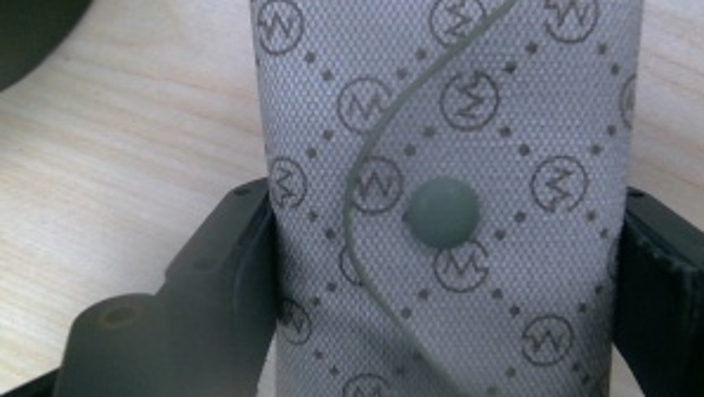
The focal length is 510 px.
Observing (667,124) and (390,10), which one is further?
(667,124)

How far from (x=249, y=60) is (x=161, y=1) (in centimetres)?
2.4

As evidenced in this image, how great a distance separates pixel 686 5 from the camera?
100 millimetres

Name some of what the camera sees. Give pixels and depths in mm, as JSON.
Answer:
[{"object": "round green snap", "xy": [442, 216], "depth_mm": 74}]

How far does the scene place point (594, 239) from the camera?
7.5 cm

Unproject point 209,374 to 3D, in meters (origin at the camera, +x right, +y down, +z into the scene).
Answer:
(-0.020, 0.024, 0.073)

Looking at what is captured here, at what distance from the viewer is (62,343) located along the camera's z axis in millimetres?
148

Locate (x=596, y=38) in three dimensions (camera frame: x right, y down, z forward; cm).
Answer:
(3.4, -2.2, 6.8)

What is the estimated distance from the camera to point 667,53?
0.338 feet

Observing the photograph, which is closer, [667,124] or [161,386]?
[161,386]

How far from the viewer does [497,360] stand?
0.260 ft

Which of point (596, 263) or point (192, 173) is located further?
point (192, 173)

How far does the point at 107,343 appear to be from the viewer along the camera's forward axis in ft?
0.208

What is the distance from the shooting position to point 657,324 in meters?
0.072

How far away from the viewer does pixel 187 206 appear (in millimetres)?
131

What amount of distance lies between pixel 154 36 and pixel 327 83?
0.066 metres

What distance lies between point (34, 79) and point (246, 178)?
5.7 cm
